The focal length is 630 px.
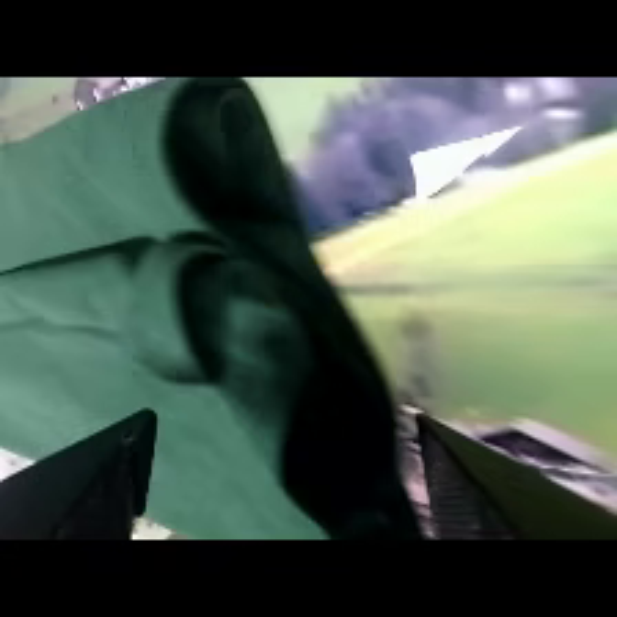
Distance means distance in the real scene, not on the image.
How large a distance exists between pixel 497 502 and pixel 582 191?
7.4cm

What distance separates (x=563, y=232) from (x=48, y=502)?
0.440 feet

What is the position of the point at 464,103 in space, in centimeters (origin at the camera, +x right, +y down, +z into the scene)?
(4.7, -5.8, 15.3)

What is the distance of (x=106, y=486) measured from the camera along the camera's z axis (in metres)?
0.158

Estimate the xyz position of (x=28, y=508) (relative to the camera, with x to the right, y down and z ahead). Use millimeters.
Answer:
(-49, 34, 130)

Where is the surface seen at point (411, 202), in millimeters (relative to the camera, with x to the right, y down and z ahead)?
(40, -39, 176)

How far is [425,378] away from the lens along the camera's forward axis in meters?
0.206

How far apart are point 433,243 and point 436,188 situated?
16mm

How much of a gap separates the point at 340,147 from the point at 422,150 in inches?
1.04

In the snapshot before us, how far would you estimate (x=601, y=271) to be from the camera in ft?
0.500

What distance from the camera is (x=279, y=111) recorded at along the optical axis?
190 mm

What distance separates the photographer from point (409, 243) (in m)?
0.184

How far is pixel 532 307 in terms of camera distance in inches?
6.65

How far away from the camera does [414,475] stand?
0.764 feet

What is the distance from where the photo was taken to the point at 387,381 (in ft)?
0.712

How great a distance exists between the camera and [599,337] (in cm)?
16.1

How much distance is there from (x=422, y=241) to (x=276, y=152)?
0.054m

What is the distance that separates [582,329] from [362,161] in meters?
0.075
